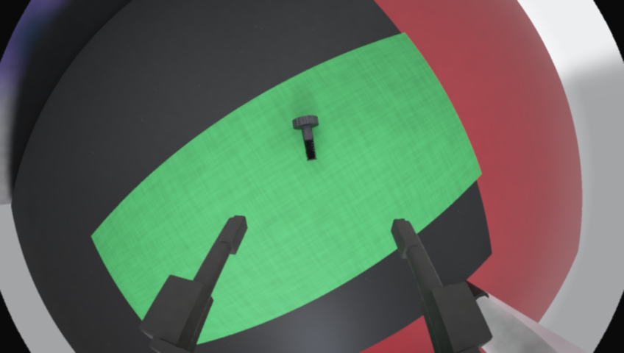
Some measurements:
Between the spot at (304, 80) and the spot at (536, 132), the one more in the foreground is the spot at (304, 80).
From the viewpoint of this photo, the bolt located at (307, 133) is 218 millimetres away.
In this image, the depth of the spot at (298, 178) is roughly 238 millimetres.
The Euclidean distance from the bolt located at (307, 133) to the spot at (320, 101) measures 51 millimetres.
